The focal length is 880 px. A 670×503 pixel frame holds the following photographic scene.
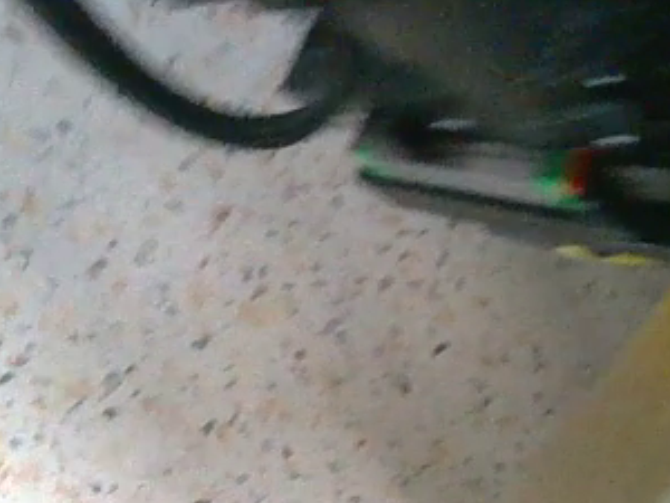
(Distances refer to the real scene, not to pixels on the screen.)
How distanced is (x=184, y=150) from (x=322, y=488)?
75 millimetres

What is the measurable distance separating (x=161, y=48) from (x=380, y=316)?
7.0cm

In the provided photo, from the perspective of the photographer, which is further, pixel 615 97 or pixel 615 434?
pixel 615 434

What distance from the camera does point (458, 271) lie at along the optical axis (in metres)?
0.197

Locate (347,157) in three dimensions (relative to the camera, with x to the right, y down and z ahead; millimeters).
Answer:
(3, -20, 186)

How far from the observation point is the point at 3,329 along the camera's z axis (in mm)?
166

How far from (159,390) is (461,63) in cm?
11.5

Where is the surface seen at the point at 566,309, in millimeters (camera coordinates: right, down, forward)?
(56, 14, 207)

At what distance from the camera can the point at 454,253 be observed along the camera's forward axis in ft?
0.643

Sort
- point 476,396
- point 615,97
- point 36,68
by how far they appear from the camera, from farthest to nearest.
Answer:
point 476,396
point 36,68
point 615,97

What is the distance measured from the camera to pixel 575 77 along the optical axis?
7.8 centimetres

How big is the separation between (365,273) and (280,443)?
39mm

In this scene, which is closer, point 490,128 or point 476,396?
point 490,128

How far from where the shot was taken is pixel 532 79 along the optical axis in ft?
0.256

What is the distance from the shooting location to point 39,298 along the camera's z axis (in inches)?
6.59

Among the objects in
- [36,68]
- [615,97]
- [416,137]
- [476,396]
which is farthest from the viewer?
[476,396]

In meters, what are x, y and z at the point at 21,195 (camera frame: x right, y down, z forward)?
(-0.055, -0.010, 0.166)

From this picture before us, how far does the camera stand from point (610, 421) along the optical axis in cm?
12.4

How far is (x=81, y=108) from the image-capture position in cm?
16.9

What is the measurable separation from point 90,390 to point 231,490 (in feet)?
0.113

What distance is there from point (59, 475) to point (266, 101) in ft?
0.266

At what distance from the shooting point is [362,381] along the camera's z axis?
0.622 ft
